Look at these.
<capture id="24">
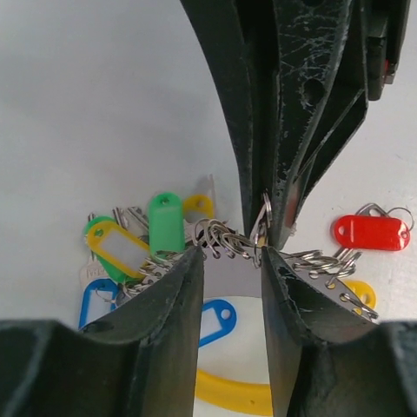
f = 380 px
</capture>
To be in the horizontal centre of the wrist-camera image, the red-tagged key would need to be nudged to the left.
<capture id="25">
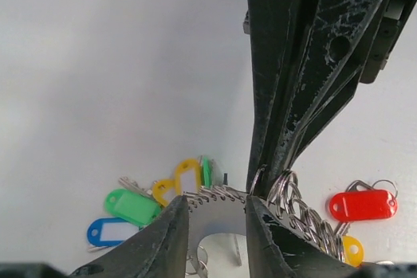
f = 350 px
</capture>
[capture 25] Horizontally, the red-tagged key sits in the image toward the right.
